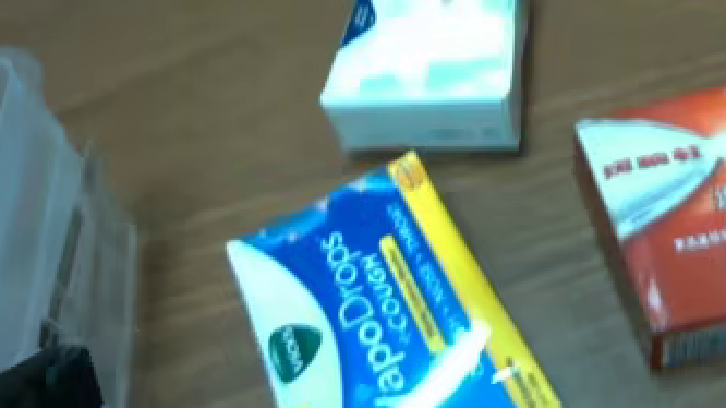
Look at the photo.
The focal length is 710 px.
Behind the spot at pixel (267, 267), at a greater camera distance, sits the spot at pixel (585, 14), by 2.7in.
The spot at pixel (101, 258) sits 11.2in from the camera.
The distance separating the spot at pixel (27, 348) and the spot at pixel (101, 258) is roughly 2.5in.
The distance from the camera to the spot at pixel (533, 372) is 8.6in.
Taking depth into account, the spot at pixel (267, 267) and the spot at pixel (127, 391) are 3.1in apart.
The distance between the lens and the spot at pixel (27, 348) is 8.9in.
